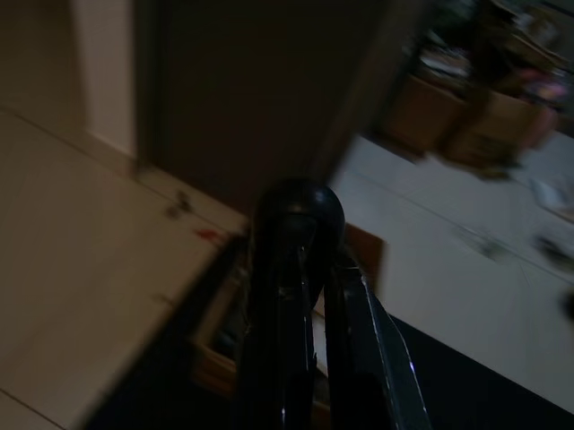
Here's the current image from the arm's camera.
Distance of the point at <122, 295> relative to the point at <73, 251> (millimeters)?

160 mm

the camera and the point at <293, 157> more than 1400 mm apart? Return a boolean.

false

closer to camera: the point at <126, 140> or the point at <343, 97>?

the point at <343, 97>

